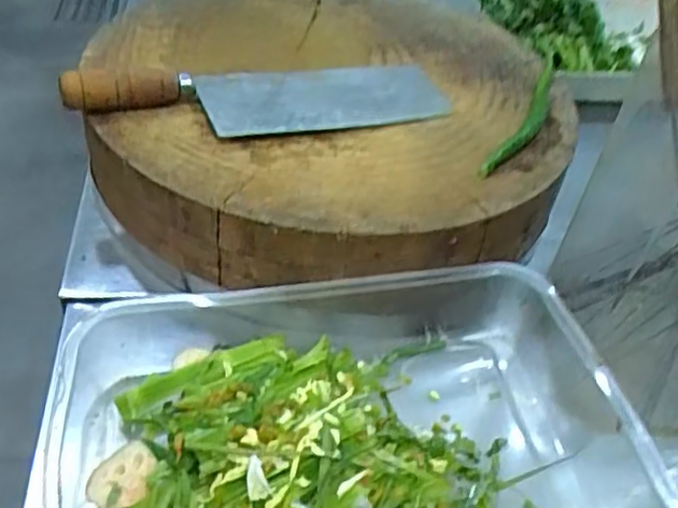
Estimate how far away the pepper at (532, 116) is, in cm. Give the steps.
Edge pixels: (552, 56), (480, 177)
Actual size parallel to the image plane ~ 12.6 cm
Size in pixels = sqrt((552 - 480)**2 + (177 - 56)**2) = 141 px
Focal length ~ 680 px
Depth = focal length * actual size / size in pixels = 680 * 12.6 / 141 = 60.8 cm
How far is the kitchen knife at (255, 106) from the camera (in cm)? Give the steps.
Edge pixels: (63, 104), (450, 101)
Actual size parallel to the image plane ~ 33.1 cm
Size in pixels = sqrt((450 - 63)**2 + (104 - 101)**2) = 387 px
Depth = focal length * actual size / size in pixels = 680 * 33.1 / 387 = 58.2 cm
